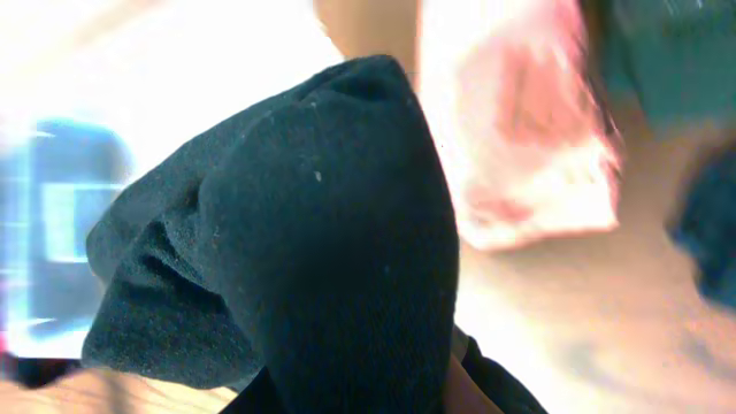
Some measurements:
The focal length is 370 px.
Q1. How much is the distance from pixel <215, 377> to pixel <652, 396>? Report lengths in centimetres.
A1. It's about 30.2 centimetres.

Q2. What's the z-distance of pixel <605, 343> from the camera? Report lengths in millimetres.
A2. 279 millimetres.

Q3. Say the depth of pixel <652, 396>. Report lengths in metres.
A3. Around 0.266 metres.

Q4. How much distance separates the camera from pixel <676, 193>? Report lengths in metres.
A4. That's 0.262 metres.

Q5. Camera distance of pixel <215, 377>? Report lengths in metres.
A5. Looks like 0.139 metres.

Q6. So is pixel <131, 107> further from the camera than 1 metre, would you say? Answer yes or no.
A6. No.

